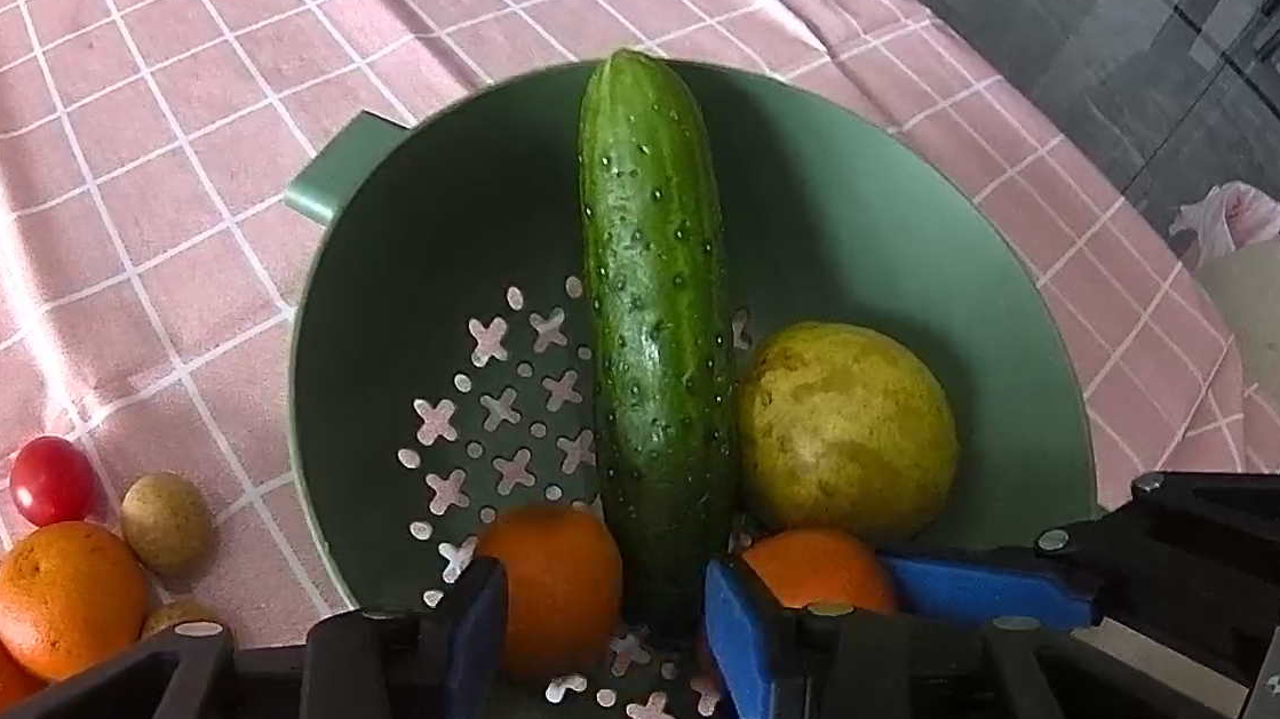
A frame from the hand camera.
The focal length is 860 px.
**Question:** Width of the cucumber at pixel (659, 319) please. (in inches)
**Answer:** Looks like 1.4 inches.

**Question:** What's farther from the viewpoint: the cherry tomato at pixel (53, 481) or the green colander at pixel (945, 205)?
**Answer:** The green colander, it's more distant.

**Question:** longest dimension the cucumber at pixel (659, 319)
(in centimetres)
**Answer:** Best guess, 15.4 centimetres.

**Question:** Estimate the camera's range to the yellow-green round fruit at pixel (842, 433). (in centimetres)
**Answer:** Its depth is about 21.1 centimetres.

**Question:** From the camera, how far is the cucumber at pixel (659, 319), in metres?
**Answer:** Estimated at 0.208 metres.

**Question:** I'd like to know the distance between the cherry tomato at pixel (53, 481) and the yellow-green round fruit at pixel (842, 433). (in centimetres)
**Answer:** Roughly 21.0 centimetres in a straight line.

